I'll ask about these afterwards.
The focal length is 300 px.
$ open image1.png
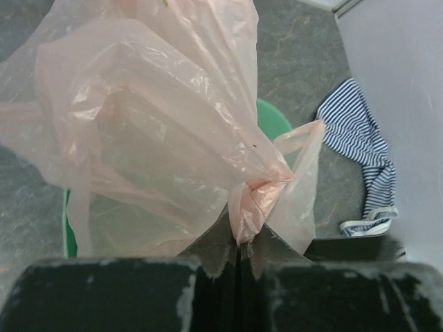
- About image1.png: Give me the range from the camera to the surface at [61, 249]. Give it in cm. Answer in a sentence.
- I'd estimate 41.2 centimeters.
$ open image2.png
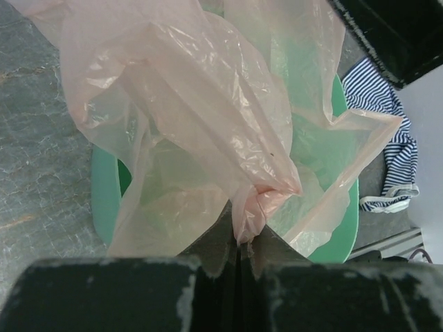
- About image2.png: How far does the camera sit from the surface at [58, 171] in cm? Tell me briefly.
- Around 38.9 centimeters.
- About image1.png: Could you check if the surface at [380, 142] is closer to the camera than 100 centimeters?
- yes
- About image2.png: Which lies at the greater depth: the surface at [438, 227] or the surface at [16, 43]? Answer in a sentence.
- That would be the surface at [438, 227].
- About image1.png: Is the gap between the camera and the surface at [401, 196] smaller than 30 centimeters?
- no
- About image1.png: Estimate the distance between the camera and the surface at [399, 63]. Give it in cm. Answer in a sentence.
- That's 75.9 centimeters.
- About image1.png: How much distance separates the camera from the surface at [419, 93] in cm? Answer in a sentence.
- I'd say 72.3 centimeters.
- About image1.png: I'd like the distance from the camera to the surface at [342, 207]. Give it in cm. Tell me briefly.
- Roughly 69.7 centimeters.
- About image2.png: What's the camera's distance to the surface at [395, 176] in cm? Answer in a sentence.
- I'd estimate 71.1 centimeters.
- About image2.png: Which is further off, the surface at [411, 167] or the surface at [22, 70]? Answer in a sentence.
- My answer is the surface at [411, 167].
